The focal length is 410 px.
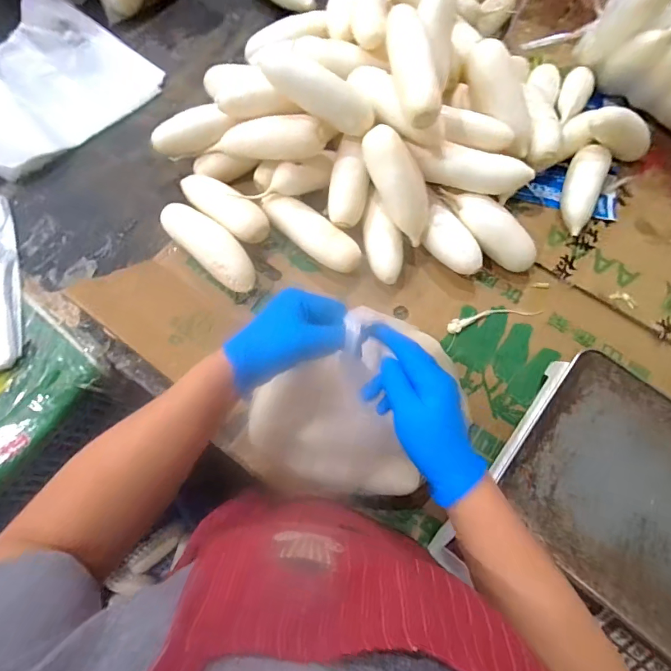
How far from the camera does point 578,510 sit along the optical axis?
453 millimetres

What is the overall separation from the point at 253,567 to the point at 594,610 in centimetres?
42.3

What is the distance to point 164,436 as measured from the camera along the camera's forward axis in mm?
345

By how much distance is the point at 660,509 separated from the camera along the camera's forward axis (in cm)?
45.7

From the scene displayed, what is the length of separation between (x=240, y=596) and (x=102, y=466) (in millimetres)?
162

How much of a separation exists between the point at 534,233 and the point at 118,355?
0.677 metres

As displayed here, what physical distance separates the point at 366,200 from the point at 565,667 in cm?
56.3

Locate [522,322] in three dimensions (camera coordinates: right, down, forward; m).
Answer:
(0.288, -0.020, 0.631)

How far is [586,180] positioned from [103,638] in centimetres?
77.2

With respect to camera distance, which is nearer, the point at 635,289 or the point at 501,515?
the point at 501,515

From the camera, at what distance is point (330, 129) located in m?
0.570

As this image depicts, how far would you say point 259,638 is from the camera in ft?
0.692

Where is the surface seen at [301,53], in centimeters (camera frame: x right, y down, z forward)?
(-4.9, -40.5, 58.8)

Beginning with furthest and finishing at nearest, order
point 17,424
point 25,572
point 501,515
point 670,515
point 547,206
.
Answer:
point 547,206 > point 17,424 > point 670,515 > point 501,515 > point 25,572

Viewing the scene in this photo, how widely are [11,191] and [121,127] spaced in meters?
0.217

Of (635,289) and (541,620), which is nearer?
(541,620)

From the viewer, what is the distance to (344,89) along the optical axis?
53.2cm

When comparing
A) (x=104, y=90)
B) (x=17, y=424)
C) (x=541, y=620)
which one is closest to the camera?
(x=541, y=620)

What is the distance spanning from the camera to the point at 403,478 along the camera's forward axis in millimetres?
462

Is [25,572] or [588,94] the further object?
[588,94]

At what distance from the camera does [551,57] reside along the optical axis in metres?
0.781

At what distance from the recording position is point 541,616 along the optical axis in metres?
0.311

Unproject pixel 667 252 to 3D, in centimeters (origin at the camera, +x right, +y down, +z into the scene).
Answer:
(53.7, -13.4, 66.1)
